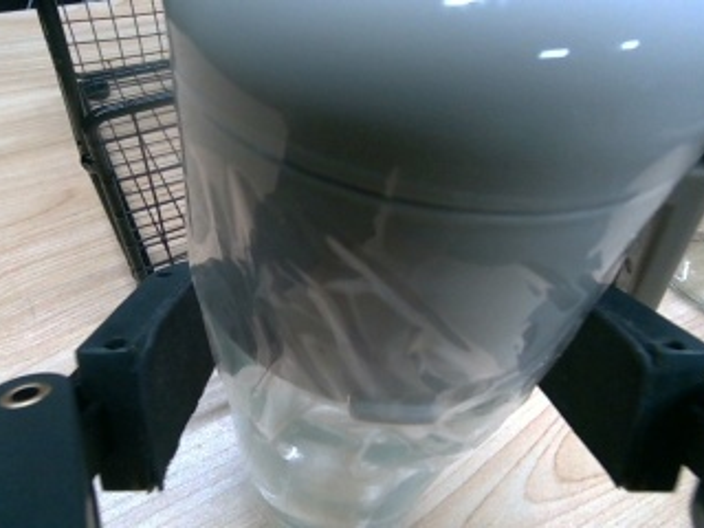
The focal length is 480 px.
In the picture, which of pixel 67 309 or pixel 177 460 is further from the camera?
pixel 67 309

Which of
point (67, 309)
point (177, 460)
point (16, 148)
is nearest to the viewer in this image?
point (177, 460)

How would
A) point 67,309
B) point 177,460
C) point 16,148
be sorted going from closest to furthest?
point 177,460 → point 67,309 → point 16,148

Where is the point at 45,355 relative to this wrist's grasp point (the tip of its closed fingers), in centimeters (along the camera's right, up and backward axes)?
(-12.2, -2.8, -6.4)

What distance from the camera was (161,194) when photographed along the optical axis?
0.780ft

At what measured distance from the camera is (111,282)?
0.204 metres

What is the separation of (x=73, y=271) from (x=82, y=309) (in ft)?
0.072

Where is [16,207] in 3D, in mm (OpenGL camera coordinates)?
(-167, 28, -225)

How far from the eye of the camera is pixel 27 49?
1.061ft

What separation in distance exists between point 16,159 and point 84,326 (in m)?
0.126

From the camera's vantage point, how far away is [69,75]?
0.365 ft

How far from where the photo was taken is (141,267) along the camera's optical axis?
16.3 centimetres

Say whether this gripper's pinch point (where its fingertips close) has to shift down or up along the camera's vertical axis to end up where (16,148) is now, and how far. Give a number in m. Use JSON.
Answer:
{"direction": "up", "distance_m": 0.072}

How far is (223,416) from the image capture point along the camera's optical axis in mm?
173

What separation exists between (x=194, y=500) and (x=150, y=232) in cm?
12.4

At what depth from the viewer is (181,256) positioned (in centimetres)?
21.5

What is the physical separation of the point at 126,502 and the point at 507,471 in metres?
0.131

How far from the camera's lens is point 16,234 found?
21.4 centimetres

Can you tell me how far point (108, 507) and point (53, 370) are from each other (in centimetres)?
5.8

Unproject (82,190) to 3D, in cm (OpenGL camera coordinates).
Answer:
(-14.0, 3.8, -23.8)

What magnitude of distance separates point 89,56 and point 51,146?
0.109m

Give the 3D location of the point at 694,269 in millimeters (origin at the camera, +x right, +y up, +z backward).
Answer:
(174, -3, -254)

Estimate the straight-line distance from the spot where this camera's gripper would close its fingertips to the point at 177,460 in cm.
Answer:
9.9

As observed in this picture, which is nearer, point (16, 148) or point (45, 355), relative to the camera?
point (45, 355)

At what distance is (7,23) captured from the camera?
0.345 meters
